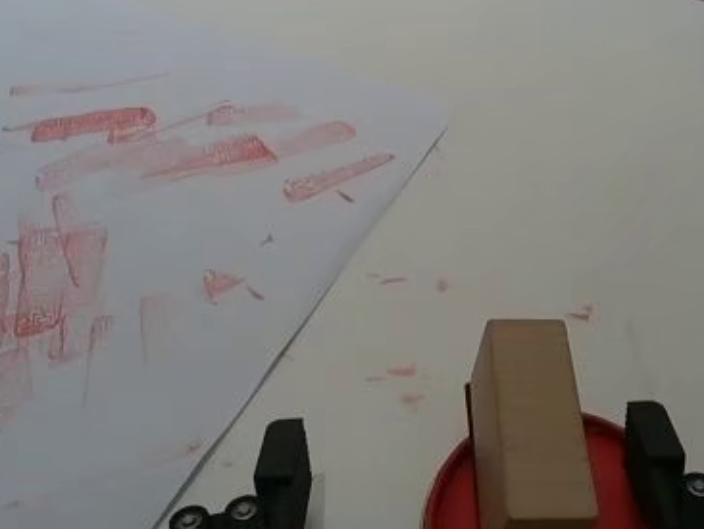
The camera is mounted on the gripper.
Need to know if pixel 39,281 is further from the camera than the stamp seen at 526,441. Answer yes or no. yes
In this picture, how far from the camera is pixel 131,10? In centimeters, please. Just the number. 33.9
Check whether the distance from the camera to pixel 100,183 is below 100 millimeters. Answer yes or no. no
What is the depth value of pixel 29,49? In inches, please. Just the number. 12.8
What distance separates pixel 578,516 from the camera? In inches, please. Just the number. 5.8
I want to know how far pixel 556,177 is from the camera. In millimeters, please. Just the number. 270
